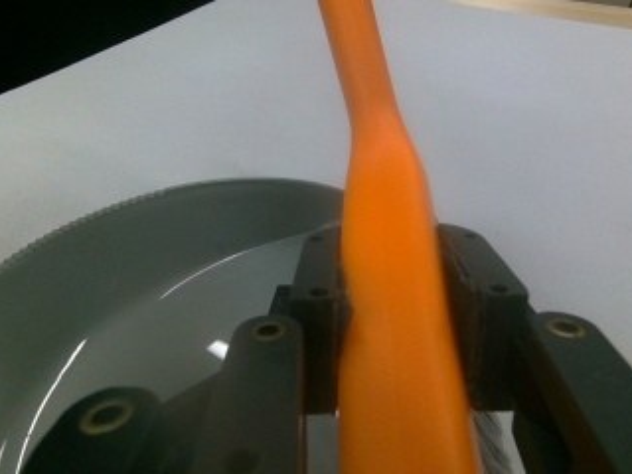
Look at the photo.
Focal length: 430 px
**Question:** How far are the spot at x=322, y=390 and the orange shaft at x=397, y=297 from each other?
A: 6.5 centimetres
B: 2.3 centimetres
C: 3.9 centimetres
**Answer:** B

**Question:** How far off is the orange shaft at x=397, y=297 from whoever took this picture?
A: 4.1 centimetres
B: 8.5 centimetres
**Answer:** B

**Question:** Which has the larger depth value, the spot at x=569, y=204 or the spot at x=129, y=105?
A: the spot at x=129, y=105
B: the spot at x=569, y=204
**Answer:** A

**Question:** how far away is the spot at x=287, y=60 from the camera in this shot
A: 15.8 centimetres
B: 32.2 centimetres
C: 133.0 centimetres
D: 65.4 centimetres
**Answer:** B

**Question:** In terms of distance from the camera, does the spot at x=368, y=370 exceed the spot at x=224, y=239?
A: No
B: Yes
**Answer:** A

**Question:** The spot at x=164, y=431 closer than 3 centimetres to the lens?
A: No
B: Yes
**Answer:** A

**Question:** From the camera's point of view, is the spot at x=322, y=390 more than 4 centimetres away?
A: Yes
B: No
**Answer:** A

**Question:** How much is the distance from the spot at x=224, y=239 to the spot at x=287, y=60?
A: 110.3 centimetres
B: 61.3 centimetres
C: 19.0 centimetres
D: 34.1 centimetres
**Answer:** C

